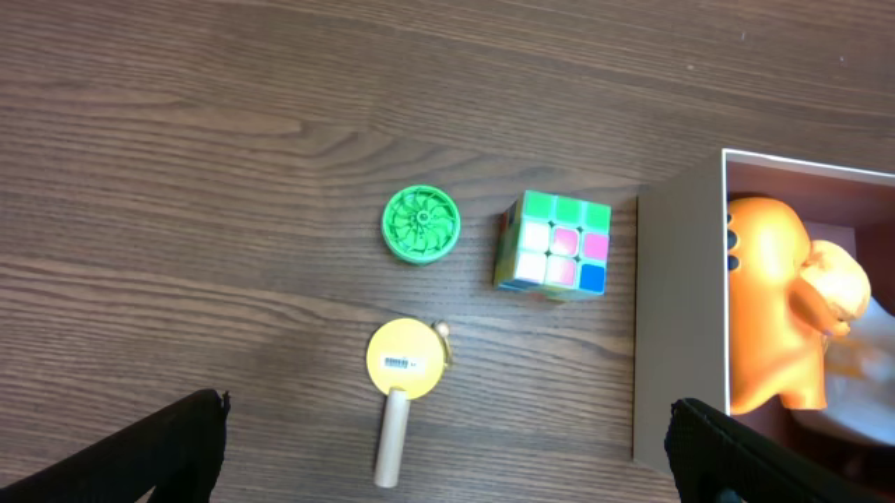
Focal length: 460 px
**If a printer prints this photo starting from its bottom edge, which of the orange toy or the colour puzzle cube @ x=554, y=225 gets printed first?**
the orange toy

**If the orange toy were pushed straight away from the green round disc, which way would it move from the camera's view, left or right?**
right

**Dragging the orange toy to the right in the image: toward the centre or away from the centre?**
away from the centre

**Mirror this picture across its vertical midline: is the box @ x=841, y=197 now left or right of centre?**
left

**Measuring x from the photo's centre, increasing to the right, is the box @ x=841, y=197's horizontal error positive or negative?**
positive

